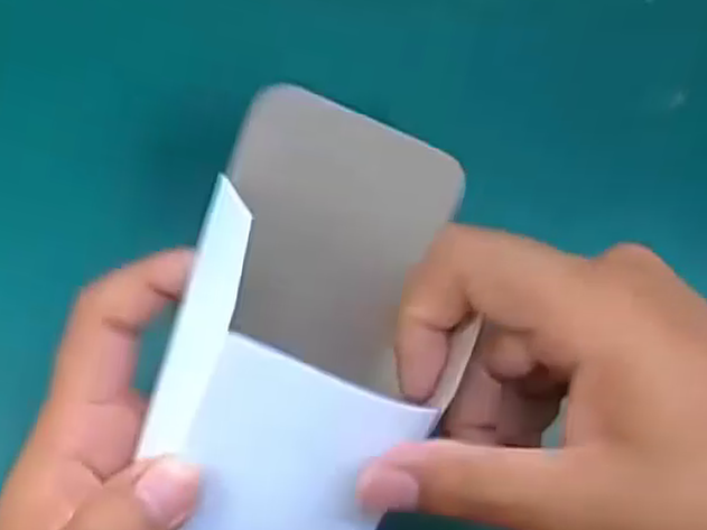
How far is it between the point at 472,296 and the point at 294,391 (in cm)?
5.3

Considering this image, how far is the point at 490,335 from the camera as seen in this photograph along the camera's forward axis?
0.24 meters

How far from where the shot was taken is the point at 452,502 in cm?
21.2

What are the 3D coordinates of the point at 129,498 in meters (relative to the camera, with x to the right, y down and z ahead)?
(-0.058, 0.061, 0.214)

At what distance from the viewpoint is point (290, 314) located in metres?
0.25

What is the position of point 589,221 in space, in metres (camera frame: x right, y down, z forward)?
(0.146, -0.024, 0.535)

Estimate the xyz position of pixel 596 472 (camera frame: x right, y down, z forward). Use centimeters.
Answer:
(6.2, 5.3, 21.0)

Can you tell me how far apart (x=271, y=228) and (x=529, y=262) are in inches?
2.82

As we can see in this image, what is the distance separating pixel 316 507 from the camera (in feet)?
0.76

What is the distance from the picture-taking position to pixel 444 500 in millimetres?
212

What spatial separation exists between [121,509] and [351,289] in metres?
0.09

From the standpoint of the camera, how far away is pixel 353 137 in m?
0.24

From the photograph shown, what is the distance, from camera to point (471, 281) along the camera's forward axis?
220 millimetres

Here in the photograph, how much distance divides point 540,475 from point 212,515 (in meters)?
0.09

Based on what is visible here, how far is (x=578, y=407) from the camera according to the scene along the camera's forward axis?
214 mm

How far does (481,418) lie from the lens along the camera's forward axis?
0.816ft
